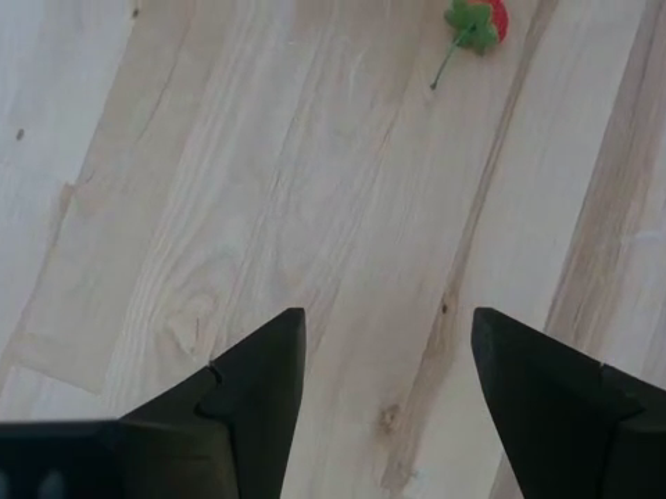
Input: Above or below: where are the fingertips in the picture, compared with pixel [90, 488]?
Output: above
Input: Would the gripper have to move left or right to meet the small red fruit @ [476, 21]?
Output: right
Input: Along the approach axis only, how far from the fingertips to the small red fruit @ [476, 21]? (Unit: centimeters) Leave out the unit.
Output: 12
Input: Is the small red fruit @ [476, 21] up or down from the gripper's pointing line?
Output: up
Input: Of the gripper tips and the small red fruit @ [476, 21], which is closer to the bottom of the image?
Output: the gripper tips
